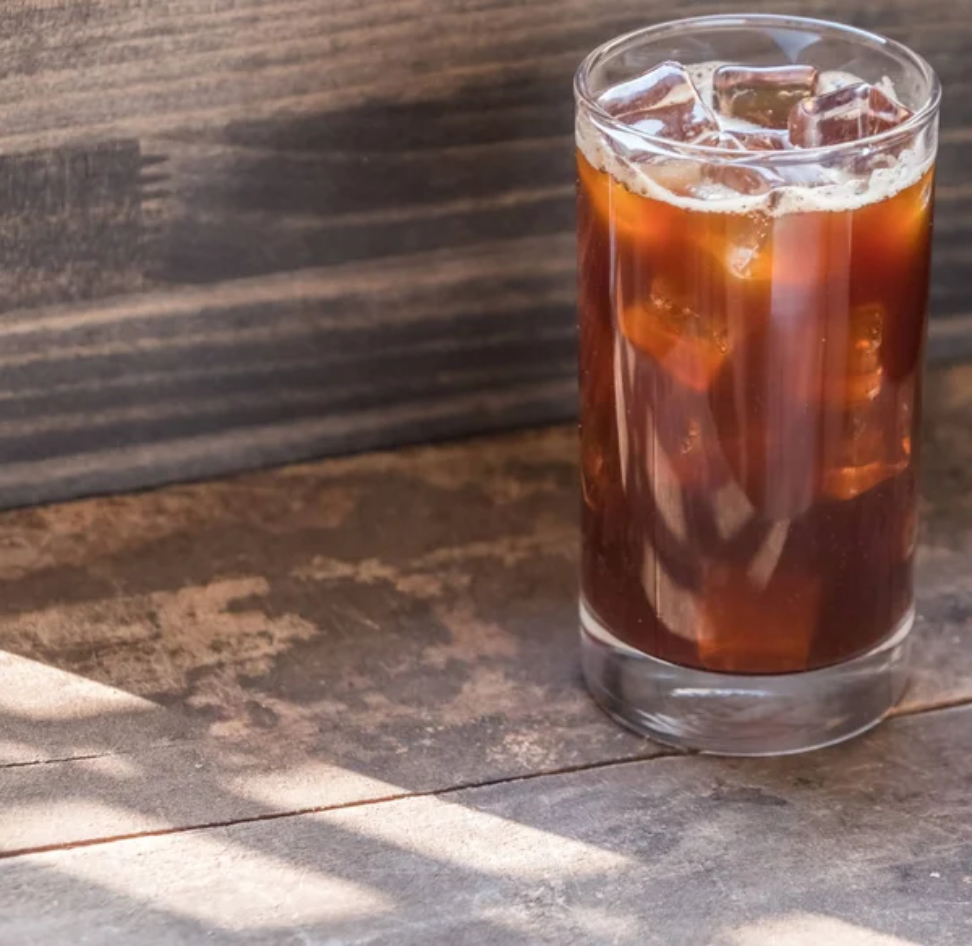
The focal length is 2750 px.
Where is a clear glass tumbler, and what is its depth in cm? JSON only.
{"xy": [750, 379], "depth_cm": 51.1}
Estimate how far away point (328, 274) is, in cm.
62.3
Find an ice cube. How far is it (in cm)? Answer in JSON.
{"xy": [867, 441], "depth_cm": 52.4}
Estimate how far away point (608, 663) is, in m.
0.554
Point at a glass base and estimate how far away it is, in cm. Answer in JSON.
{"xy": [742, 695], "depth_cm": 53.8}
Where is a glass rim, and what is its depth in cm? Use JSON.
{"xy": [758, 23], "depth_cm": 54.3}
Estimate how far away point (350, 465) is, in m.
0.644
